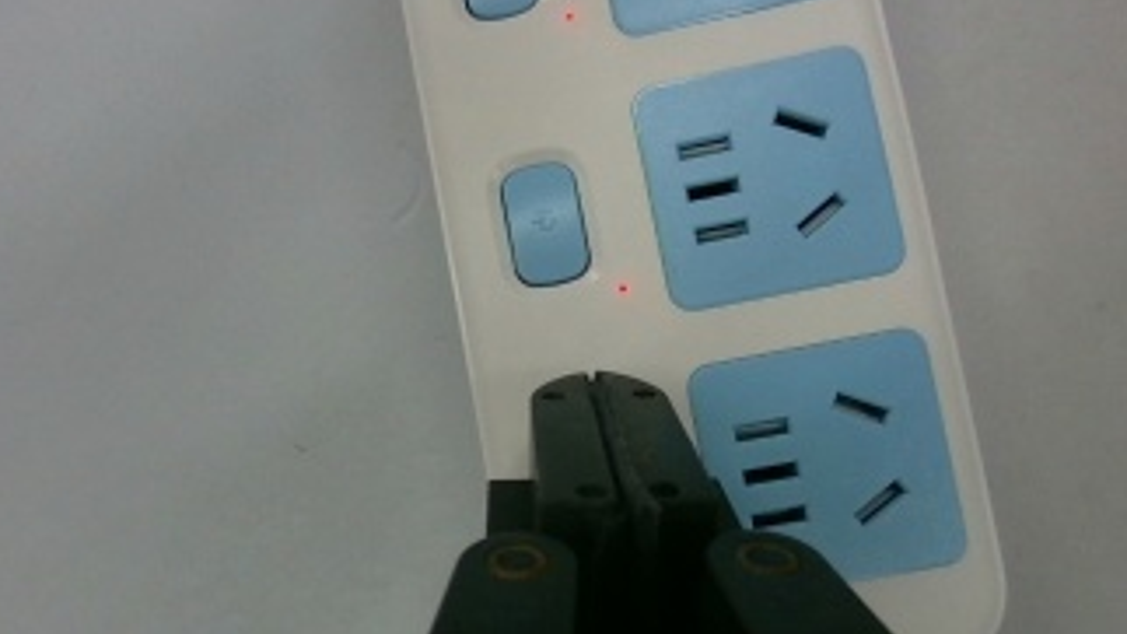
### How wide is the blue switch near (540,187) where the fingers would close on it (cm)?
My estimate is 1.2 centimeters.

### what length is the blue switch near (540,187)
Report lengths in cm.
Best guess, 1.8 centimeters.

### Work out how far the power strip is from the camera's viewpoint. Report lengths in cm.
11.2 centimeters.

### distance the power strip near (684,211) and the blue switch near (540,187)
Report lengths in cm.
Looks like 2.2 centimeters.

